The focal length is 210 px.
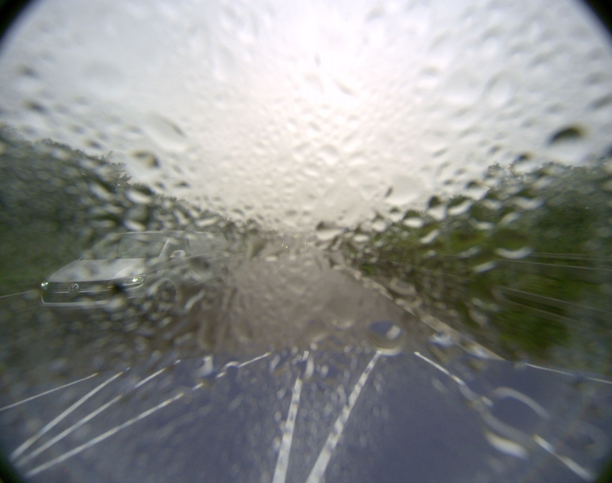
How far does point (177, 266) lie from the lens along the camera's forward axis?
199 inches

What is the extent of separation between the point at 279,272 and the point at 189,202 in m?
33.3

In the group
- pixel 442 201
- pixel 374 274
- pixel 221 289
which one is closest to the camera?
pixel 221 289

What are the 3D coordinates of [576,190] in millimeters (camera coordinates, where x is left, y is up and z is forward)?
(-32335, 6357, 25764)

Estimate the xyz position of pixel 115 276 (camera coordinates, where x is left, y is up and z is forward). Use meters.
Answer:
(3.60, -0.61, 4.03)

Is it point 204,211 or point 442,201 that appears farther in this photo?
point 442,201

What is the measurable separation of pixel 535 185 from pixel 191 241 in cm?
4417

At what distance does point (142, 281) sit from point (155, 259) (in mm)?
807

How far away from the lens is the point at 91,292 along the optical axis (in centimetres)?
384

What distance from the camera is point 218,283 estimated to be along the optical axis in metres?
7.36

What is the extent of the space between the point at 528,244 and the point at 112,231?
31.3 meters

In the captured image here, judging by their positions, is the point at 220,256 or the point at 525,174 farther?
the point at 525,174

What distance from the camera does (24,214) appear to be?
1705 cm

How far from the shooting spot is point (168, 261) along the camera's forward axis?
4797 mm

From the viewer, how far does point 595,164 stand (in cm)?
2682

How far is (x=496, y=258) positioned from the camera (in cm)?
571

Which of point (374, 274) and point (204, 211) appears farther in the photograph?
point (204, 211)

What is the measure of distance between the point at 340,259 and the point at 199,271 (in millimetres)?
14180

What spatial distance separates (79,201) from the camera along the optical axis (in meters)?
17.6

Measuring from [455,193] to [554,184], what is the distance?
67.7ft

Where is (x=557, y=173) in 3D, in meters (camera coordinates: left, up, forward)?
(-37.93, 10.73, 32.60)

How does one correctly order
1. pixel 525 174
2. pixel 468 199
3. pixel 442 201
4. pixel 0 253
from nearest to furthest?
pixel 0 253, pixel 525 174, pixel 468 199, pixel 442 201

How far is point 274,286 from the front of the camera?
26.3 ft
